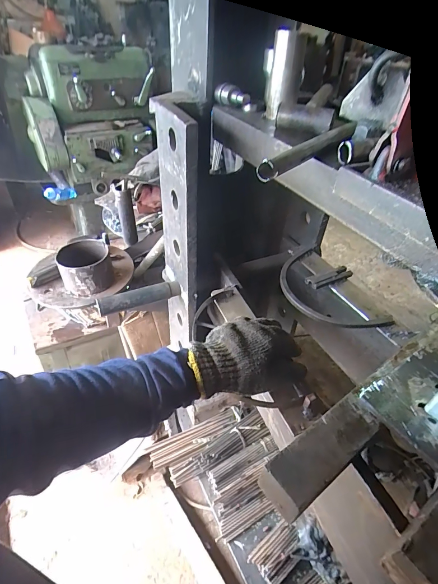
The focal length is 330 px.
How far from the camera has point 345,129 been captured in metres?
0.37

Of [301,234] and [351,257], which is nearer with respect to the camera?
[301,234]

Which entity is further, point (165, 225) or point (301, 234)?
point (301, 234)

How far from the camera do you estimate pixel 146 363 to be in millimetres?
373

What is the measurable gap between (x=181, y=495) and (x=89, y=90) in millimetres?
2075

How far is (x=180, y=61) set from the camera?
558 mm

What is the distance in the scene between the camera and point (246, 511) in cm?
82.3

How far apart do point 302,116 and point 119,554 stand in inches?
53.23

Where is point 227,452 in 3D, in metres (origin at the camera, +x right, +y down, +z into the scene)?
(0.024, 0.439, 0.895)

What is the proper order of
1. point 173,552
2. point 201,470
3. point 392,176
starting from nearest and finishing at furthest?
1. point 392,176
2. point 201,470
3. point 173,552

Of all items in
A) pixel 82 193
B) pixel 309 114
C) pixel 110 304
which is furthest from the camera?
pixel 82 193

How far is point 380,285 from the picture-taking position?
2.13 meters

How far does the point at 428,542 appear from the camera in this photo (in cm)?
28.6

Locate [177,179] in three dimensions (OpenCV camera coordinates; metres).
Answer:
(-0.064, -0.172, 0.500)

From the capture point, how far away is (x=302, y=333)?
1.82 metres

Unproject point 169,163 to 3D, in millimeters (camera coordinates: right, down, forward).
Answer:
(-80, -207, 524)

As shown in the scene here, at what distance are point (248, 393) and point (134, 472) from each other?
3.486ft

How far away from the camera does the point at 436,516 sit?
0.30 m

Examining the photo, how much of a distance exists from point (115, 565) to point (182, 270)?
106.9cm

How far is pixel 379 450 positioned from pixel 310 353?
0.53 m

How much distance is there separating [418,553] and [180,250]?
49.5cm

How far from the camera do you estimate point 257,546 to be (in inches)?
30.23
